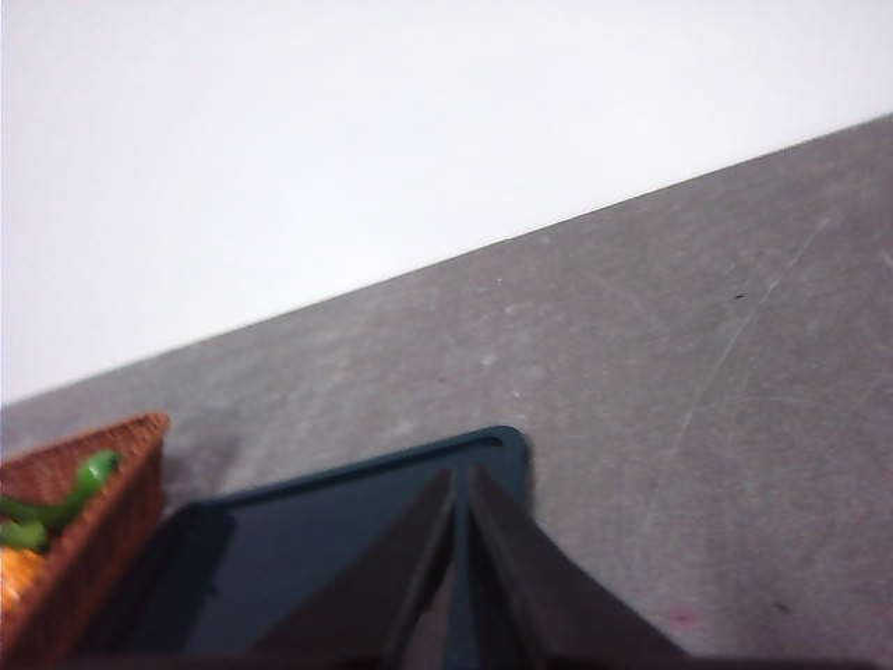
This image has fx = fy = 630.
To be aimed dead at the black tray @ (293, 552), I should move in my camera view down.
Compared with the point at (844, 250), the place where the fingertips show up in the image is lower.
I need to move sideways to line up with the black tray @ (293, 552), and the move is 4 inches left.
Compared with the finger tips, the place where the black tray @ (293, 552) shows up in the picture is lower.
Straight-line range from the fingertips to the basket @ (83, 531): 13 inches.
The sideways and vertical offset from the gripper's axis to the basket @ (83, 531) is 9 inches left and 7 inches down.
